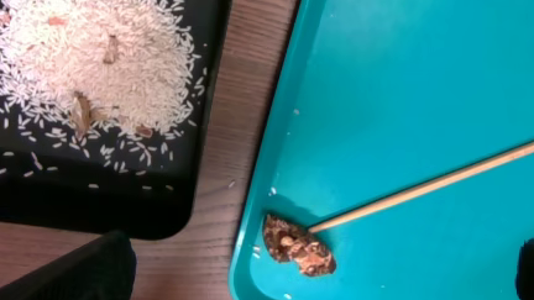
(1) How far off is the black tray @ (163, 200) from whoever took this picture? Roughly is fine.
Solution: The camera is 288 mm from the black tray @ (163, 200).
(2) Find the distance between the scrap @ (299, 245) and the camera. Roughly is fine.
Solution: It's about 296 mm away.
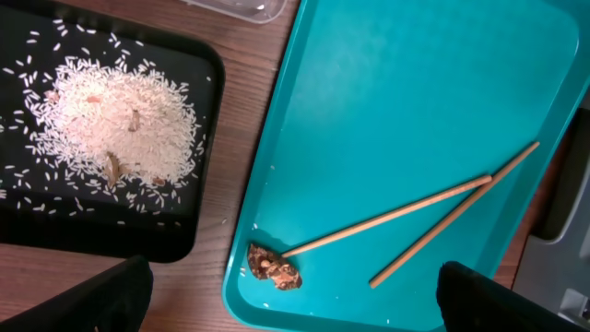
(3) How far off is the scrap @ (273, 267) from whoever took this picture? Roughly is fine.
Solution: The camera is 297 mm from the scrap @ (273, 267).
